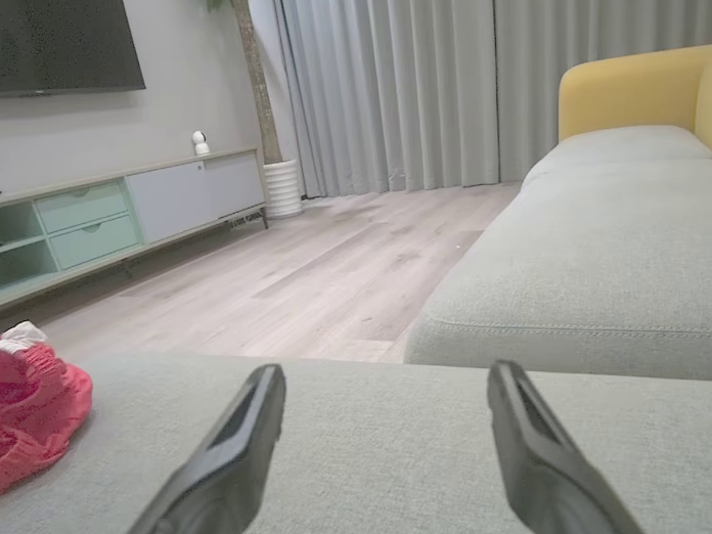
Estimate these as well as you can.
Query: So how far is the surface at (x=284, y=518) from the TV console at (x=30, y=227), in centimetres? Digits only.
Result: 217.5
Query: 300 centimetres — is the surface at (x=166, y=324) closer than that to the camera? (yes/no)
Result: yes
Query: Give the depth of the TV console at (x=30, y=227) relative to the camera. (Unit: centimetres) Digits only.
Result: 203.5
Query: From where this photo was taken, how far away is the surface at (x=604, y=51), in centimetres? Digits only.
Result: 323.7
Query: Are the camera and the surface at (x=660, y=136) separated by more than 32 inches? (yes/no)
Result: yes
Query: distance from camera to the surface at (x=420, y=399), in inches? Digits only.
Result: 14.4
